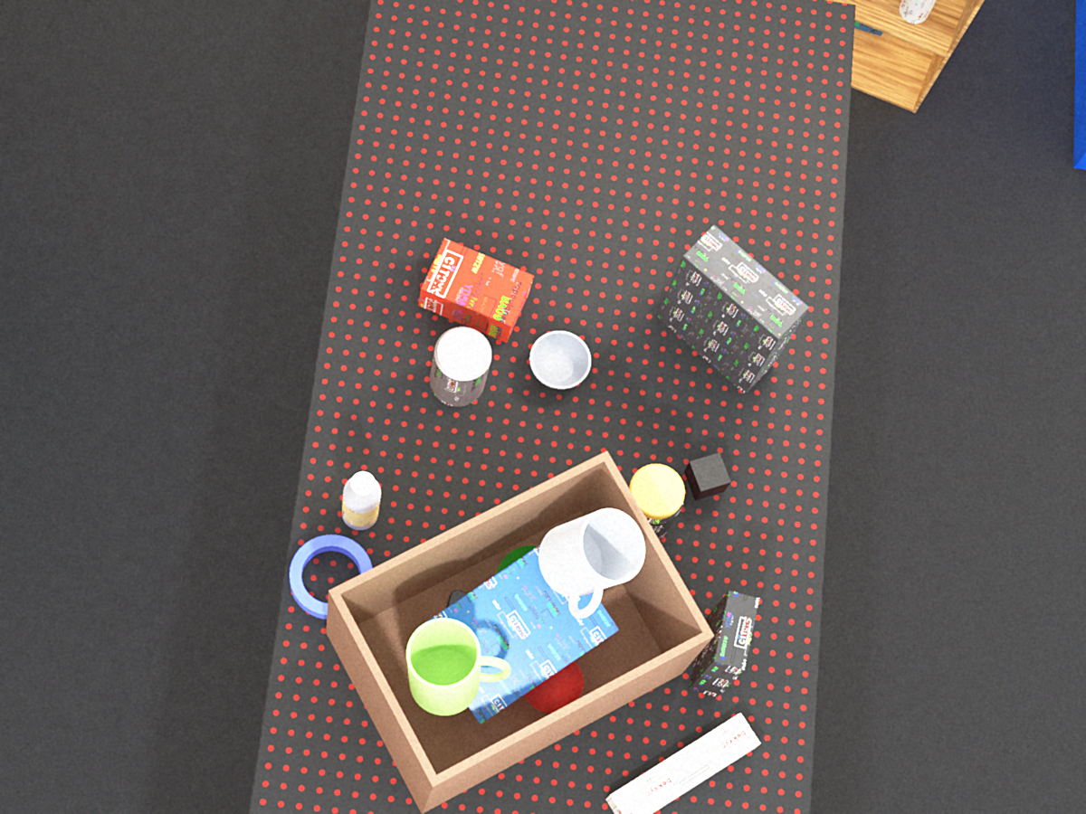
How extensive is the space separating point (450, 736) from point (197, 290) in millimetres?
1223

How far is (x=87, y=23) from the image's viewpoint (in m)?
3.665

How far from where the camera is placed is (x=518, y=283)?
2728 millimetres

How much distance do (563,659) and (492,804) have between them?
0.711 ft

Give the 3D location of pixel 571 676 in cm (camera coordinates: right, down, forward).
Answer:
(3.5, 33.6, 254.5)

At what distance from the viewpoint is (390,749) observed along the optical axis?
2540 mm

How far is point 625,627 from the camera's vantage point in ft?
8.696

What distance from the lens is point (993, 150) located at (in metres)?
3.789

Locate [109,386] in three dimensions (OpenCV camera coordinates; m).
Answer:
(-0.730, -0.034, 3.446)

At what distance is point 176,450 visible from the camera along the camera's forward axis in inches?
134.75

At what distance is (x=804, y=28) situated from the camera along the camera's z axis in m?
2.980

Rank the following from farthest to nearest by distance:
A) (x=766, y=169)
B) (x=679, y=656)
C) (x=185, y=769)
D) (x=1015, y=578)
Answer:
(x=1015, y=578)
(x=185, y=769)
(x=766, y=169)
(x=679, y=656)

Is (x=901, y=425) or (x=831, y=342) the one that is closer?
(x=831, y=342)

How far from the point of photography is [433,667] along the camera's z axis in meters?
2.474

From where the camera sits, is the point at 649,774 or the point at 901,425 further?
the point at 901,425

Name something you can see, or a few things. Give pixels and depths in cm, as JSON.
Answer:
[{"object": "can", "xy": [460, 366], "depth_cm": 262.9}]

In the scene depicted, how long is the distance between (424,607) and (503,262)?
0.497m

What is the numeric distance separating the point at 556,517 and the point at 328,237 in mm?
1102
